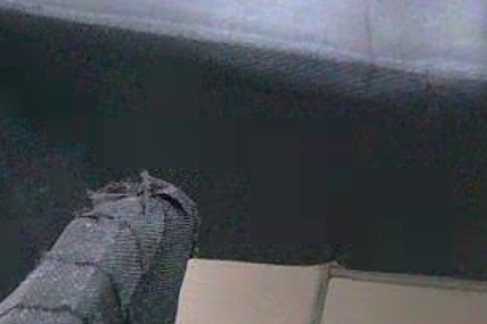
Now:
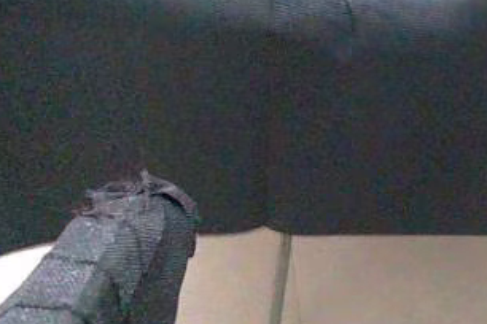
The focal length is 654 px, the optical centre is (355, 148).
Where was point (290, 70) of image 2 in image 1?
[370, 130]
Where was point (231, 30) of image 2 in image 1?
[327, 95]
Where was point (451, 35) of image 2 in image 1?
out of view
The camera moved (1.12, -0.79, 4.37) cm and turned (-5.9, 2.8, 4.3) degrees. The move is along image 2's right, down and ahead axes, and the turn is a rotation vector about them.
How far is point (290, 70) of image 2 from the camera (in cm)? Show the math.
Match in image 1: (370, 130)
Lens distortion: small
With the camera's turn undone = (370, 130) rotated by (5.9, -2.8, -4.3) degrees = (334, 62)
Parallax in x = 334 - 290 = 44 px
Pixels from centre = 334 - 355 = -21 px
Depth = (focal length · move right - pixels from centre · move ahead) / parallax = (654 · 1.12 - (-21) · 4.37) / 44 = (732.48 - (-91.77)) / 44 = 824.25 / 44 = 18.7 cm
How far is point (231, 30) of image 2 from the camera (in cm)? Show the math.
Match in image 1: (327, 95)
Lens distortion: small
With the camera's turn undone = (327, 95) rotated by (5.9, -2.8, -4.3) degrees = (288, 30)
Parallax in x = 288 - 231 = 57 px
Pixels from centre = 288 - 355 = -67 px
Depth = (focal length · move right - pixels from centre · move ahead) / parallax = (654 · 1.12 - (-67) · 4.37) / 57 = (732.48 - (-292.79)) / 57 = 1025.27 / 57 = 18.0 cm
